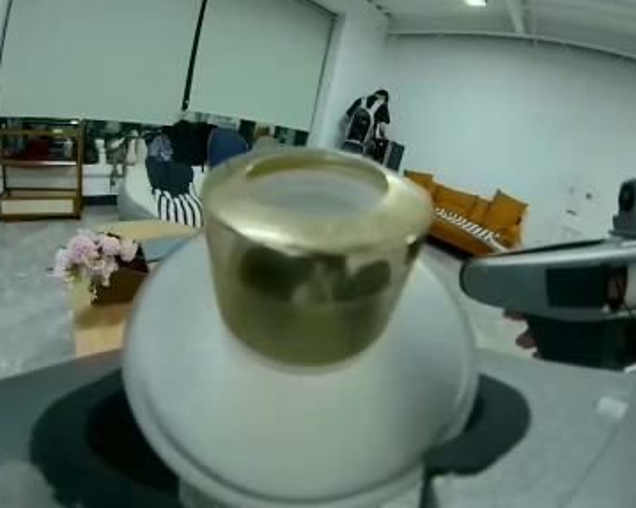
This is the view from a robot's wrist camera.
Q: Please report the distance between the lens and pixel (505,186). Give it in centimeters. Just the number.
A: 267.0
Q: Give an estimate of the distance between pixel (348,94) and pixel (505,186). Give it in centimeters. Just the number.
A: 217.1
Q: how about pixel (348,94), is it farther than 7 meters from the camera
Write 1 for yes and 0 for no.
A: 0
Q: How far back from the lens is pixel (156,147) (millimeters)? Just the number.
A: 1974
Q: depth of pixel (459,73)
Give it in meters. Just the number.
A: 2.630
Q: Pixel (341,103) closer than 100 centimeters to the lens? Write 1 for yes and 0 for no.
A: 0
